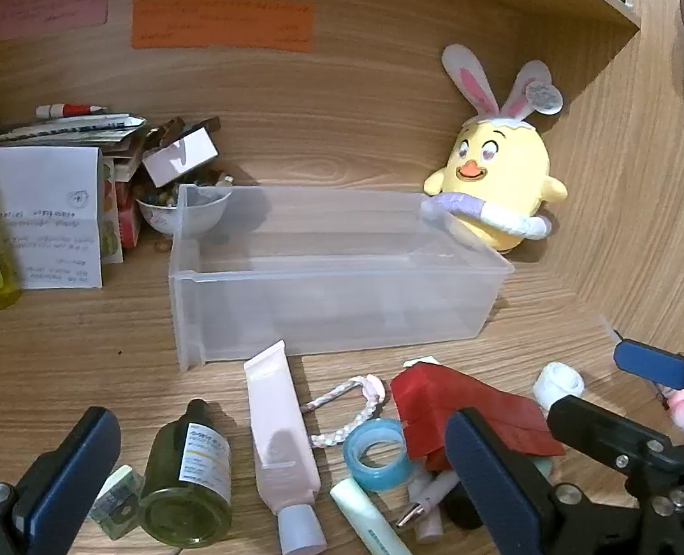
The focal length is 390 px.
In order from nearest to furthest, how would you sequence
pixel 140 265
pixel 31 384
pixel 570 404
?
pixel 570 404 → pixel 31 384 → pixel 140 265

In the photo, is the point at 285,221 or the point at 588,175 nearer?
the point at 285,221

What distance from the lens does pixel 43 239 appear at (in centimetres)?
27.1

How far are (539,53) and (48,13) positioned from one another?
0.625 m

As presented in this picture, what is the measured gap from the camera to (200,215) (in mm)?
351

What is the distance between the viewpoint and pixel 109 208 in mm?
319

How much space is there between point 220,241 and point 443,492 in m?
0.298

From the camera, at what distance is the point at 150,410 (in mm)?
212

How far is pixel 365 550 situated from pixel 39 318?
0.989 feet

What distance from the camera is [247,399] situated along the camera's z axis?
23.7 centimetres

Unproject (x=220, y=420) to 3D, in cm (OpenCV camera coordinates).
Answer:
(-7.2, 8.7, 21.9)

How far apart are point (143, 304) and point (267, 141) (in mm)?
255

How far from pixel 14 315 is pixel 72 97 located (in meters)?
0.254

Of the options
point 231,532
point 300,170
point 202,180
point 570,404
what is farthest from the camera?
point 300,170

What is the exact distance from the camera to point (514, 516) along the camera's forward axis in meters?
0.067

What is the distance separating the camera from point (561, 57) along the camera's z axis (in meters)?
0.415

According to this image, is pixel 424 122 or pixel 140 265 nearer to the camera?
pixel 140 265

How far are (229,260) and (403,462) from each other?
0.260m

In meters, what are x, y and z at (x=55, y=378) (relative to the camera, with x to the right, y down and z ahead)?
(-0.195, 0.068, 0.210)

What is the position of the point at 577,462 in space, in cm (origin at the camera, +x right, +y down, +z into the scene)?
(17.6, 12.7, 22.4)

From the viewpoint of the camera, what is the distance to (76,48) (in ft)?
1.001

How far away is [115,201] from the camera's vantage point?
1.045 feet

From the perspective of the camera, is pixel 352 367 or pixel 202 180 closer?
pixel 352 367
